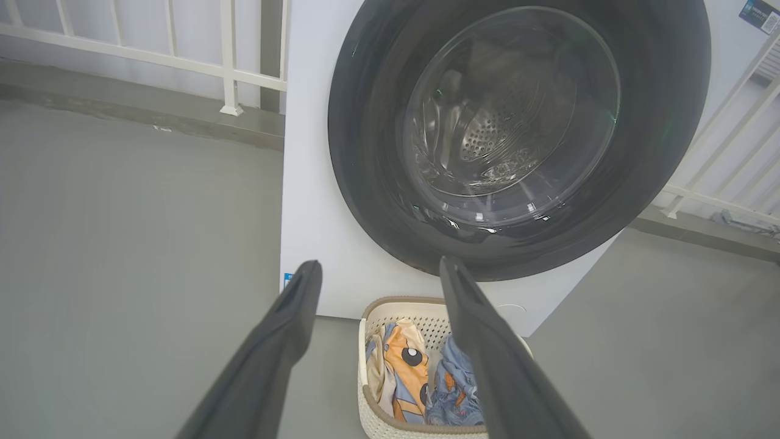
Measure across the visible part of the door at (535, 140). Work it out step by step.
Actual size ≈ 46.7 cm
Opposite edges: (328, 140), (690, 140)
Size in the image = 690 - 328 = 362 px
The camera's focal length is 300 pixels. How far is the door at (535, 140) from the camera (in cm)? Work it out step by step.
Distance from the camera = focal length * actual size / size in the image = 300 * 46.7 / 362 = 38.7 cm
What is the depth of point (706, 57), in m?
0.316
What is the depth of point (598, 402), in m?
0.630
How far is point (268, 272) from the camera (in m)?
0.695
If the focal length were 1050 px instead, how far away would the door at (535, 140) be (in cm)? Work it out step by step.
Distance from the camera = focal length * actual size / size in the image = 1050 * 46.7 / 362 = 135.5 cm
